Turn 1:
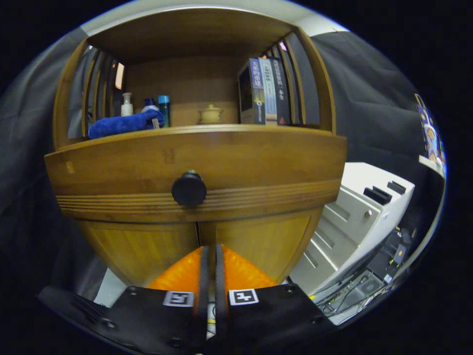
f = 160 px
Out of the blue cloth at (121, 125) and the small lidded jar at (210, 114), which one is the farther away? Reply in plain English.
That's the small lidded jar.
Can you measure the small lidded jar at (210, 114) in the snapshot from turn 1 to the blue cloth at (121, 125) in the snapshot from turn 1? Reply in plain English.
312 mm or so.
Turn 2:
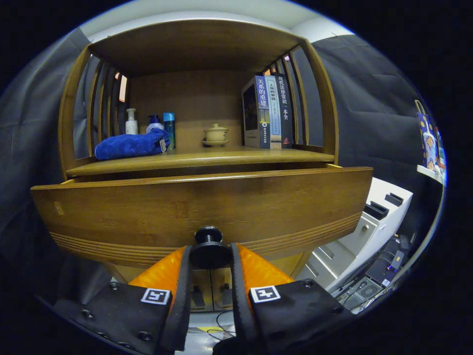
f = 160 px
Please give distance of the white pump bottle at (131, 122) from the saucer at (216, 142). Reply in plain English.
Around 354 mm.
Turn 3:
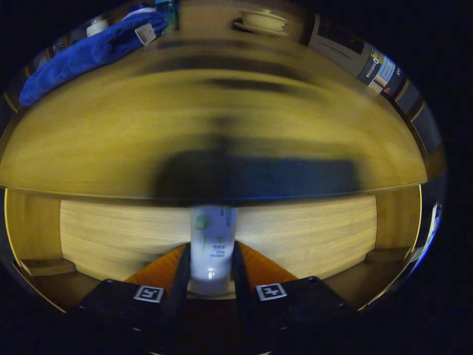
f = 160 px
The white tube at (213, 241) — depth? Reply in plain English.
It's 104 mm away.
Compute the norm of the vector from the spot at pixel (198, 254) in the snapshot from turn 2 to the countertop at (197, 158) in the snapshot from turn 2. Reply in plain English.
My estimate is 168 mm.
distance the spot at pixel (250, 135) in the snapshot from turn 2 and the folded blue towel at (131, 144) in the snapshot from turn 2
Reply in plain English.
My estimate is 383 mm.
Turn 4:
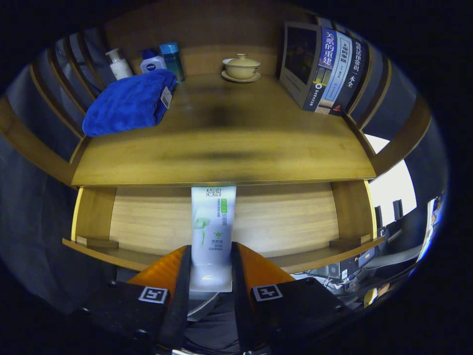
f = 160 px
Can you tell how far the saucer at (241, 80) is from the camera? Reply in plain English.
About 318 mm from the camera.
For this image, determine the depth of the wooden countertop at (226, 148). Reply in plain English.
Maybe 223 mm.
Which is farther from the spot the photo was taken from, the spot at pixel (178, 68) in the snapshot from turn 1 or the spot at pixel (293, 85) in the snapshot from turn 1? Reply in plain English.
The spot at pixel (178, 68) in the snapshot from turn 1 is the farther one.
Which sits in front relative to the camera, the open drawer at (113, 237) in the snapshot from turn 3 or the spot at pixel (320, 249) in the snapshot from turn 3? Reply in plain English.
I'd say the open drawer at (113, 237) in the snapshot from turn 3.
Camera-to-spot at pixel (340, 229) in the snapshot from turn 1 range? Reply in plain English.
About 463 mm from the camera.
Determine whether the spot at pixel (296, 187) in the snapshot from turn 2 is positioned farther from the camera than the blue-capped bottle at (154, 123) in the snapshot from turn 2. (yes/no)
No.
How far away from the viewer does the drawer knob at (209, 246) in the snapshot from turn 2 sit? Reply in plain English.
Its depth is about 119 mm.
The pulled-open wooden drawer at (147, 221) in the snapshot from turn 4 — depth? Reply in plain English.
Looks like 285 mm.
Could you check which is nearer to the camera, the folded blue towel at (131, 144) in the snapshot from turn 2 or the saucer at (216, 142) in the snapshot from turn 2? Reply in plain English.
The closer one is the folded blue towel.
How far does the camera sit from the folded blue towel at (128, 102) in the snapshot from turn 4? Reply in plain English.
Looks like 213 mm.
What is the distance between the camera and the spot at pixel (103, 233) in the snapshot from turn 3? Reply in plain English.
About 106 mm from the camera.
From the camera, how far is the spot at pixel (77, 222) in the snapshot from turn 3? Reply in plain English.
Close to 100 mm.
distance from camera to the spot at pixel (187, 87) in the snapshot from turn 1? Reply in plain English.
It's about 552 mm away.
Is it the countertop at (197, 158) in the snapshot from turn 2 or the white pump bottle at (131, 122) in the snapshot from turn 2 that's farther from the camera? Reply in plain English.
The white pump bottle, I'd say.
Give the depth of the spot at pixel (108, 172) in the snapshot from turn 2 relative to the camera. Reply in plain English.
Looks like 207 mm.
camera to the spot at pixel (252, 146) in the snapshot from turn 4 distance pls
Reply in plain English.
The camera is 226 mm from the spot at pixel (252, 146) in the snapshot from turn 4.
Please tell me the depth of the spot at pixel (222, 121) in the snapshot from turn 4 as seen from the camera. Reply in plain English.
It's 251 mm away.
